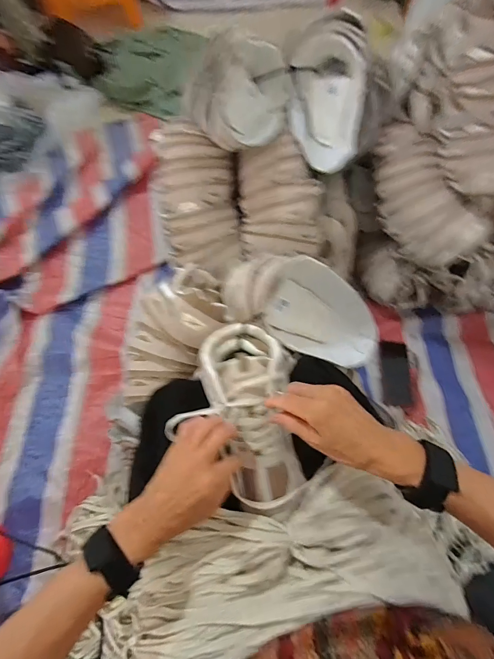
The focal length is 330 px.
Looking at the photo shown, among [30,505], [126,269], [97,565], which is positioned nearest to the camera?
[97,565]

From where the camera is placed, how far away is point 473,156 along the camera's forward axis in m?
0.573

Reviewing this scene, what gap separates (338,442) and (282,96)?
69.9cm

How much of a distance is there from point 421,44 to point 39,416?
110.0 centimetres

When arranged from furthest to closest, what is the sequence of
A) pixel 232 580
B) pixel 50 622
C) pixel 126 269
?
1. pixel 126 269
2. pixel 232 580
3. pixel 50 622

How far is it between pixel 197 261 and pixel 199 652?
58.9 centimetres

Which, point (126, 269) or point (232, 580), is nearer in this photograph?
point (232, 580)

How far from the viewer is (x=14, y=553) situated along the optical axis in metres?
0.609

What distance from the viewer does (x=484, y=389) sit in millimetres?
790

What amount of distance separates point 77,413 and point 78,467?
118mm

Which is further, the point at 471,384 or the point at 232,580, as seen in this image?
the point at 471,384

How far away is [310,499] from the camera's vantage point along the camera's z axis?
378 mm

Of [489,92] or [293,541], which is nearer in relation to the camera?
[293,541]

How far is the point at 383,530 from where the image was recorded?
1.157 feet

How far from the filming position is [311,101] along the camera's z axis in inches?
27.59

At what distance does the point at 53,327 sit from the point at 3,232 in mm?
362

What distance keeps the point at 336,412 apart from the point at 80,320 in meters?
0.717

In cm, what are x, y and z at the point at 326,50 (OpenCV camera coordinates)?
(16.3, -57.6, 68.2)

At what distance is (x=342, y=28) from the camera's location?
64.5 cm

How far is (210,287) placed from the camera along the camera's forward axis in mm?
561

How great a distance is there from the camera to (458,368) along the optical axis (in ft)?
2.660

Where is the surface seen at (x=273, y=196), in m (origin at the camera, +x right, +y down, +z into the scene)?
(0.053, -0.265, 0.658)

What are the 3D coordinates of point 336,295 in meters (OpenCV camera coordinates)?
(0.154, -0.059, 0.570)
